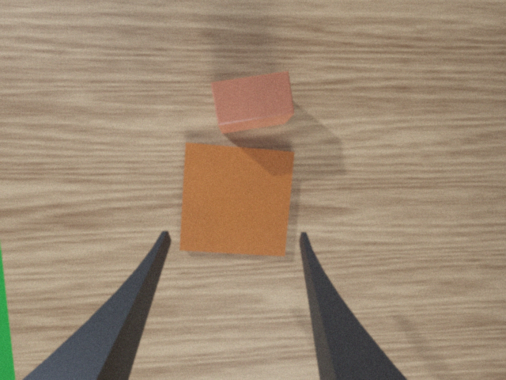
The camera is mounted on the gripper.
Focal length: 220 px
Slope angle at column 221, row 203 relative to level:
0 degrees
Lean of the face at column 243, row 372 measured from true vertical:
90 degrees
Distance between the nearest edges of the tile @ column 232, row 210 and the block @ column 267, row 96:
0.8 centimeters
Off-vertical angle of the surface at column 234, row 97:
90 degrees
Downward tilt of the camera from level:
84 degrees
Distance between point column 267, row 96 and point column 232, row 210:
7.5 centimeters
